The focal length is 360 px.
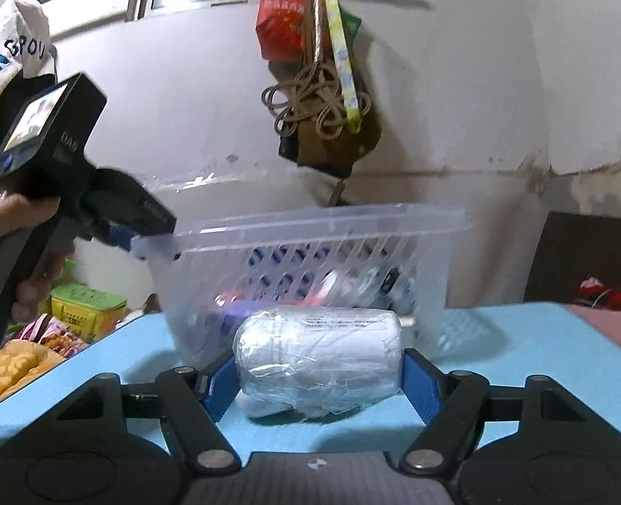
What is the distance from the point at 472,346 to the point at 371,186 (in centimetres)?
85.8

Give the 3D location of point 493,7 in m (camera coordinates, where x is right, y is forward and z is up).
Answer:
(0.713, 1.036, 0.994)

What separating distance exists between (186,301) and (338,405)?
0.188 meters

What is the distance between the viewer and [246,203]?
42.34 inches

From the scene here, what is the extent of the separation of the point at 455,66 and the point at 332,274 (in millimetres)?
1171

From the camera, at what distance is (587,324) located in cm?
28.4

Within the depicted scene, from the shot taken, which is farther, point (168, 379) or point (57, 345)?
point (57, 345)

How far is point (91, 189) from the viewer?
19.1 centimetres

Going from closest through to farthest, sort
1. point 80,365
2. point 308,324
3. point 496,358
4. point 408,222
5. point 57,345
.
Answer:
point 308,324, point 408,222, point 496,358, point 80,365, point 57,345

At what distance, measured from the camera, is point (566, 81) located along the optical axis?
3.056ft

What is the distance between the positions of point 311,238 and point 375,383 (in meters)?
0.132

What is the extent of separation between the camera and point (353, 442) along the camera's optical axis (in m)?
0.187

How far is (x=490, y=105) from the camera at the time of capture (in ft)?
3.545

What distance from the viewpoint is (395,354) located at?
11.7 centimetres

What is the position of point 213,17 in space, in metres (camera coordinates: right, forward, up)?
(-0.338, 1.000, 0.811)

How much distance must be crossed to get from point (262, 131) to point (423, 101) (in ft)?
1.758

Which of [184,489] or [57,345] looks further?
[57,345]

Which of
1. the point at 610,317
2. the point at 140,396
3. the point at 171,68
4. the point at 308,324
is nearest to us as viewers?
the point at 140,396

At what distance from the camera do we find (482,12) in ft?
3.405

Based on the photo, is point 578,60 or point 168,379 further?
point 578,60

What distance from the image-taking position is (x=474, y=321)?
344 millimetres

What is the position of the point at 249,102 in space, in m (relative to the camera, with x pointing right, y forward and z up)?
(-0.195, 1.042, 0.474)

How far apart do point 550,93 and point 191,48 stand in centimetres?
130.9
